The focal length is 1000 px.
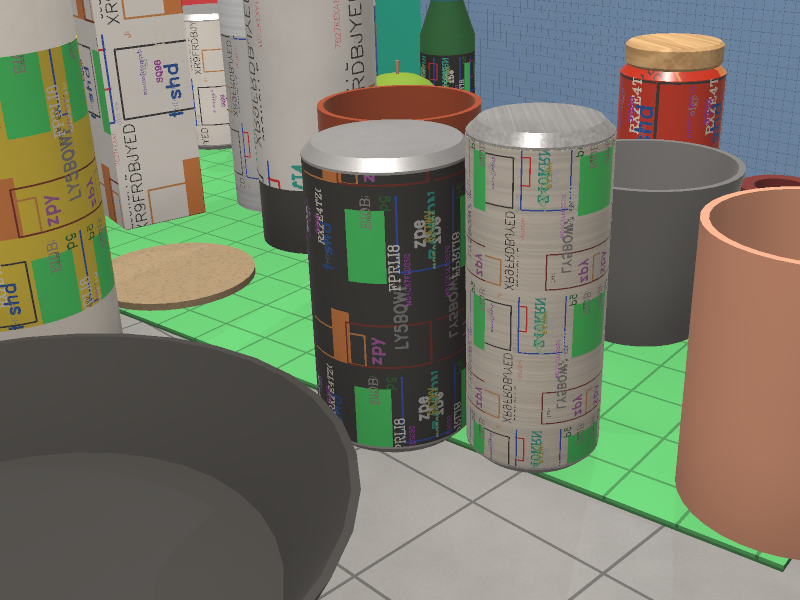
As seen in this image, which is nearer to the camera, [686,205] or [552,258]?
[552,258]

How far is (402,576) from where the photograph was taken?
0.34 metres

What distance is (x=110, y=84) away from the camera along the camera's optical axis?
625 mm

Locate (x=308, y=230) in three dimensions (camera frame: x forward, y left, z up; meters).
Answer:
(0.386, 0.035, 0.027)

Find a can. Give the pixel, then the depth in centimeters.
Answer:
[536,281], 35.2 centimeters

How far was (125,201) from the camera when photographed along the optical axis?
0.65 meters

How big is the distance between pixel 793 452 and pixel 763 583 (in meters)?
0.05

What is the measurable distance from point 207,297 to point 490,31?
0.66 m

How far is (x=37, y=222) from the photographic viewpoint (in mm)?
424

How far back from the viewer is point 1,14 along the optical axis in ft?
1.28

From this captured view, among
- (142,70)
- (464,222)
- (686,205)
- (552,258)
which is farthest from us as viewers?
(142,70)

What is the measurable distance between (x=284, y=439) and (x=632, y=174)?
25.3 cm

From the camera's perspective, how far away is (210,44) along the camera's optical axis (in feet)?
2.63

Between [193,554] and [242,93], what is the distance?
0.38 meters

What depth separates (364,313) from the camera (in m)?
0.38

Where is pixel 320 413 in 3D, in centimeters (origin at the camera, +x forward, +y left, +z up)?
(35.4, 2.8, -4.0)

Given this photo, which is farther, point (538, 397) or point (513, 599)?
point (538, 397)

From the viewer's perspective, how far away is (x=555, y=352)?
0.36 m
